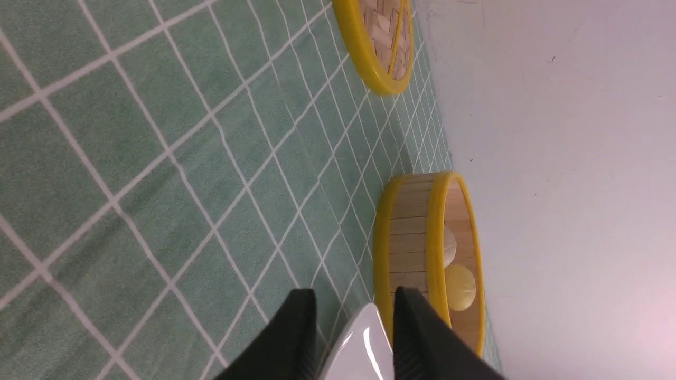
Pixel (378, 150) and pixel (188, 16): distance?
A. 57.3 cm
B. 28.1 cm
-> B. 28.1 cm
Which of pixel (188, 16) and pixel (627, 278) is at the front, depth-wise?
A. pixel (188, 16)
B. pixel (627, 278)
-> A. pixel (188, 16)
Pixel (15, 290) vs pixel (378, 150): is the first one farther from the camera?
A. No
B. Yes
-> A. No
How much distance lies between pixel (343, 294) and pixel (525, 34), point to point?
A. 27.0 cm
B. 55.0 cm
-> B. 55.0 cm
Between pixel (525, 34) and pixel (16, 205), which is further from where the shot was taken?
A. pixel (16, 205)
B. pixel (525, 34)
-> B. pixel (525, 34)
